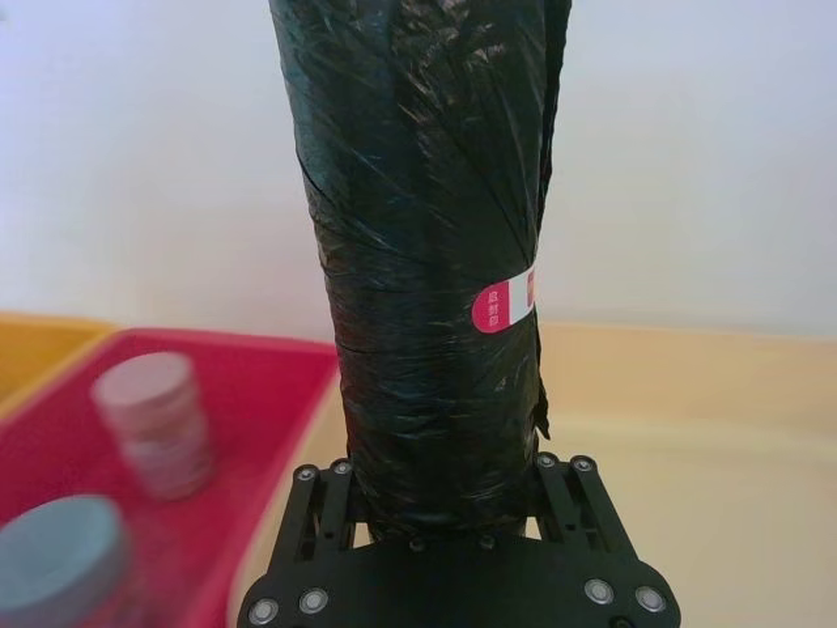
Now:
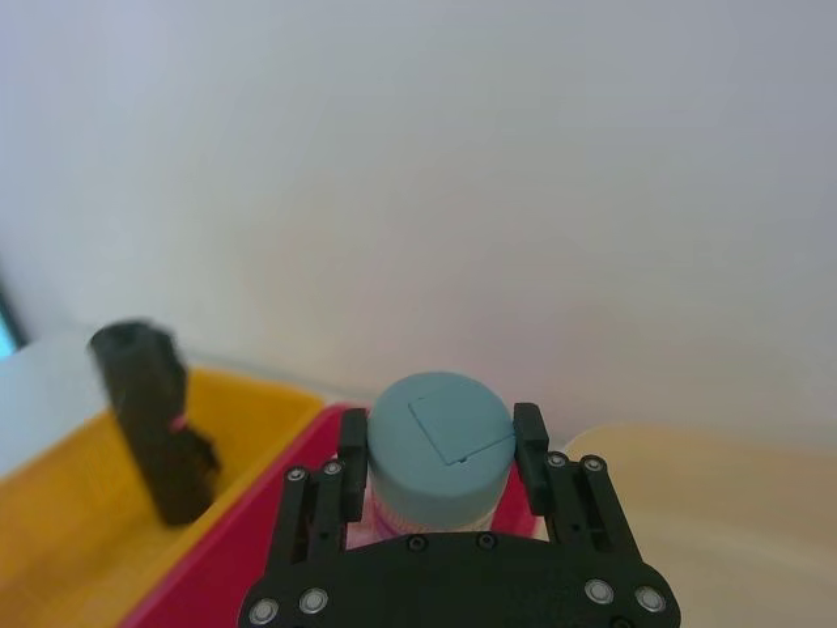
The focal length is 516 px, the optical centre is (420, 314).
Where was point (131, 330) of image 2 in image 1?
out of view
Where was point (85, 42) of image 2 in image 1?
out of view
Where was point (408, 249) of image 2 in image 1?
[207, 161]
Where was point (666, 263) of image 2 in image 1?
hidden
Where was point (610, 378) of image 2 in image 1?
hidden
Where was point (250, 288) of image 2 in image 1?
[35, 220]
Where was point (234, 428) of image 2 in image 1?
[18, 371]
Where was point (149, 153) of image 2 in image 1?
out of view
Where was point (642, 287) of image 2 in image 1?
hidden
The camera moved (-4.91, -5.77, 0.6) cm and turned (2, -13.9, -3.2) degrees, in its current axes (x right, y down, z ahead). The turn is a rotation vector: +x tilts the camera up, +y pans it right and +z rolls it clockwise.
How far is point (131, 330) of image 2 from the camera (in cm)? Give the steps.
Same point in image 1: out of view, so can't triangulate
Depth by eye ~ 35.0 cm
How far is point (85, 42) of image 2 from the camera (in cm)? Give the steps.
Same point in image 1: out of view, so can't triangulate
Depth by eye ~ 47.8 cm
